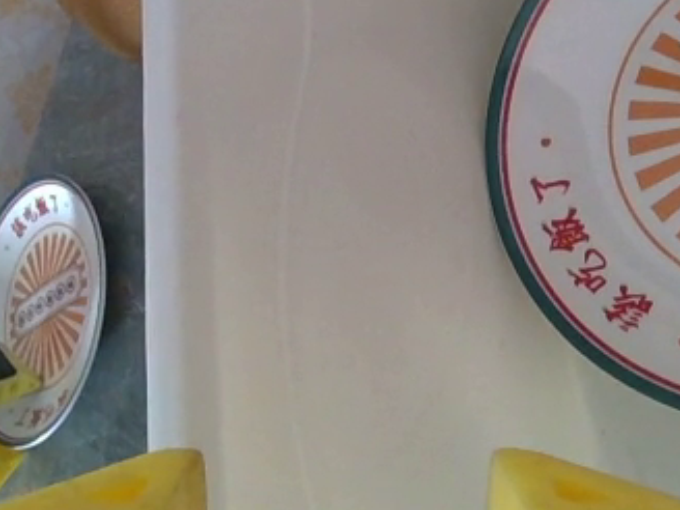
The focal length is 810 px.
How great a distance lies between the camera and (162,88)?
7.60 inches

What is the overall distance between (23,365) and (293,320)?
0.383 meters

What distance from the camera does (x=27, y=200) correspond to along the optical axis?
1.896 feet

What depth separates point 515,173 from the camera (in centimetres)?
27.9

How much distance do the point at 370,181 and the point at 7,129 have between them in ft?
1.727

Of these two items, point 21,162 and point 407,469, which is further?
point 21,162

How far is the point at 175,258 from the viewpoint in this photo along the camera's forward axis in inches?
7.20

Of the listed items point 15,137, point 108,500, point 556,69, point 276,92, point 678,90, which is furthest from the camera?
point 15,137

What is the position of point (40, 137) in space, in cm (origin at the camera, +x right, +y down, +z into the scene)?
(-22.6, -8.9, 60.5)

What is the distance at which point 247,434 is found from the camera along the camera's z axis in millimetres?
182

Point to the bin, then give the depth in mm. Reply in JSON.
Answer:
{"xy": [276, 210], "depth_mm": 206}

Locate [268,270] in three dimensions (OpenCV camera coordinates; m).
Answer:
(-0.017, 0.003, 0.198)

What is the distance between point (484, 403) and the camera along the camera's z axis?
0.836ft

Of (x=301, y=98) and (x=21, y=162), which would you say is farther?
(x=21, y=162)

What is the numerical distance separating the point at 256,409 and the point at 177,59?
0.085 meters

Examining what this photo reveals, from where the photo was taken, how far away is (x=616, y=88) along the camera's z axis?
266mm

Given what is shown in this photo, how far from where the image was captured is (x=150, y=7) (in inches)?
7.96

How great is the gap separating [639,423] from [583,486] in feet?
0.712
